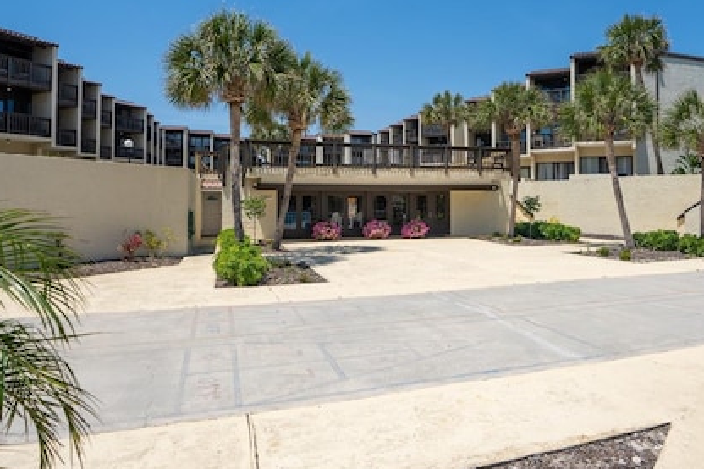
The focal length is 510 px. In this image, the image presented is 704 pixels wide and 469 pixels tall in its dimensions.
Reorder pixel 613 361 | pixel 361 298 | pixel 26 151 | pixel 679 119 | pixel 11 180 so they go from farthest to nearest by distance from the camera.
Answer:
pixel 26 151 > pixel 679 119 > pixel 11 180 > pixel 361 298 > pixel 613 361

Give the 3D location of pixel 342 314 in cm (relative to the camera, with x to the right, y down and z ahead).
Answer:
(-13, 136, 914)

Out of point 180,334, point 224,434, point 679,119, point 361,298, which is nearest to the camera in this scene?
point 224,434

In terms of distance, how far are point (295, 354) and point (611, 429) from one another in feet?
12.7

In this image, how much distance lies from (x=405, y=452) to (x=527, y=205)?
23582 mm

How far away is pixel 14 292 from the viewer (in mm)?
2296

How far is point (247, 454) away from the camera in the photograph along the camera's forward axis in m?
4.38

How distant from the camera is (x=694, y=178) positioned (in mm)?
21790

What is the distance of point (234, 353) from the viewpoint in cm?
708

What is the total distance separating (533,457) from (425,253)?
48.9ft

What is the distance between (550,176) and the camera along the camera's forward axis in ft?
120

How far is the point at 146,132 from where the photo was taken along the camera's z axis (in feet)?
160

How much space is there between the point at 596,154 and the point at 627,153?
6.26 feet

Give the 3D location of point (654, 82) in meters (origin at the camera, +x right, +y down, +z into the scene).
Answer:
(18.57, -9.35, 29.35)

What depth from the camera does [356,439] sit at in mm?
4564

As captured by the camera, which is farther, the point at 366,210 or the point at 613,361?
the point at 366,210

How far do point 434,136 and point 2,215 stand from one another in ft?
151

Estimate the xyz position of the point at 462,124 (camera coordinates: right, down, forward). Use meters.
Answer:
(8.78, -8.70, 39.18)

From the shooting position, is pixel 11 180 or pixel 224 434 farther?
pixel 11 180

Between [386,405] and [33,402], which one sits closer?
[33,402]

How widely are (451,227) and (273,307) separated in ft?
58.9

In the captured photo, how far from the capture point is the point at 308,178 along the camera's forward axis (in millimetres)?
22506

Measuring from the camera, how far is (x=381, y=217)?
1017 inches
